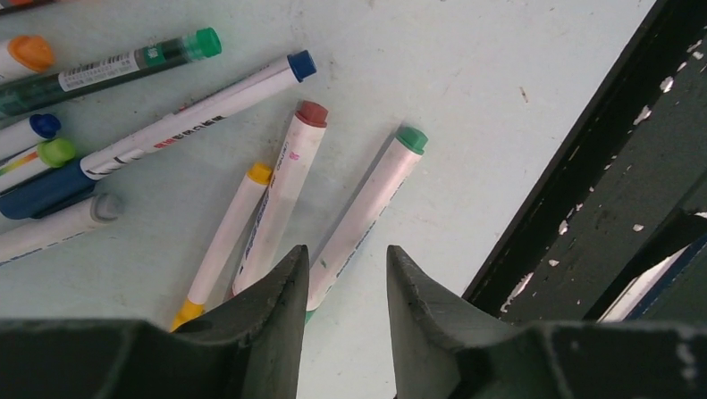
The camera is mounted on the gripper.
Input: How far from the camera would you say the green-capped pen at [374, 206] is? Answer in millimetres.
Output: 158 mm
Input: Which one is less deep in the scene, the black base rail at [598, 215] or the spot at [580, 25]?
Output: The spot at [580, 25]
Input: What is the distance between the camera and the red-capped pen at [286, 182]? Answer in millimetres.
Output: 151 mm
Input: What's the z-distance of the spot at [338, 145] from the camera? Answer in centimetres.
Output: 15.7 cm
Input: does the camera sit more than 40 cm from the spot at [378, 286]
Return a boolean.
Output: False
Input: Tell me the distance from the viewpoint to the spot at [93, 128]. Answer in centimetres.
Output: 15.4 cm
